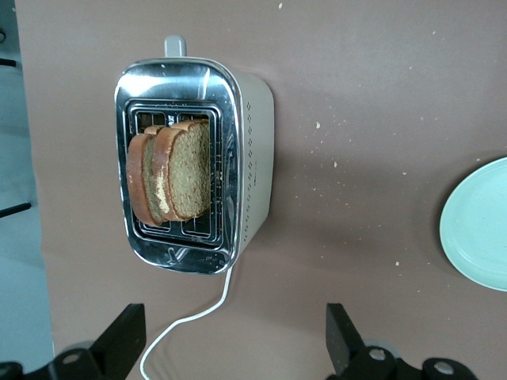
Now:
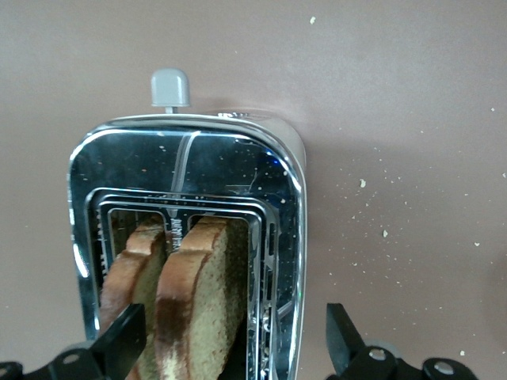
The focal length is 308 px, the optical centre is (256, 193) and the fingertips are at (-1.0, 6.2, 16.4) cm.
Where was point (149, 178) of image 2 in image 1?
[157, 91]
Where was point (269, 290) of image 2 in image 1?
[221, 159]
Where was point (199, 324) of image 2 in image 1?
[177, 166]
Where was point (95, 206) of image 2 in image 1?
[129, 111]
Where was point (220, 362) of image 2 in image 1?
[195, 209]
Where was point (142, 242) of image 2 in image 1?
[152, 129]
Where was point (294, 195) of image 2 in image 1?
[231, 98]
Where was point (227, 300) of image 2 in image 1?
[201, 173]
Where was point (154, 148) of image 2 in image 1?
[160, 74]
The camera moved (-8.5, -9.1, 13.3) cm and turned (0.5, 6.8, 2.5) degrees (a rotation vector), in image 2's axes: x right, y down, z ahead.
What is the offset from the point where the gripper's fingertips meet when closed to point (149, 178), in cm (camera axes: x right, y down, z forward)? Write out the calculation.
Same point in image 1: (157, 91)
Lens distortion: small
With the camera's turn undone = (157, 91) rotated by (-0.5, -6.8, -2.5) degrees = (111, 95)
Shift in y = 95 − 178 = -83 px
Pixels from centre = 95 − 193 = -98 px
Depth = (focal length × move down − pixels from centre × move ahead) ÷ shift = (308 × (-9.1) − (-98) × 13.3) ÷ (-83) = (-2802.8 − (-1303.4)) ÷ (-83) = -1499.4 ÷ (-83) = 18.1 cm
Right of the camera = (x − centre x) × depth ÷ focal length = (149 − 256) × 18.1 ÷ 308 = -6.3 cm
Down from the camera = (y − centre y) × depth ÷ focal length = (178 − 193) × 18.1 ÷ 308 = -0.9 cm
Offset = (right, down, depth) − fingertips = (-6.3, -0.9, 18.1) − (-1.0, 6.2, 16.4) = (-5.3, -7.1, 1.7) cm
Between the fingers? no
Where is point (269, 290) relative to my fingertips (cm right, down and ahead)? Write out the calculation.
Same point in image 1: (221, 159)
Lens distortion: small
With the camera's turn undone = (221, 159) rotated by (-0.5, -6.8, -2.5) degrees = (182, 163)
Shift in y = 163 − 290 = -127 px
Pixels from centre = 163 − 193 = -30 px
Depth = (focal length × move down − pixels from centre × move ahead) ÷ shift = (308 × (-9.1) − (-30) × 13.3) ÷ (-127) = (-2802.8 − (-399)) ÷ (-127) = -2403.8 ÷ (-127) = 18.9 cm
Right of the camera = (x − centre x) × depth ÷ focal length = (269 − 256) × 18.9 ÷ 308 = 0.8 cm
Down from the camera = (y − centre y) × depth ÷ focal length = (290 − 193) × 18.9 ÷ 308 = 6.0 cm
Offset = (right, down, depth) − fingertips = (0.8, 6.0, 18.9) − (-1.0, 6.2, 16.4) = (1.8, -0.2, 2.5) cm
Between the fingers? no
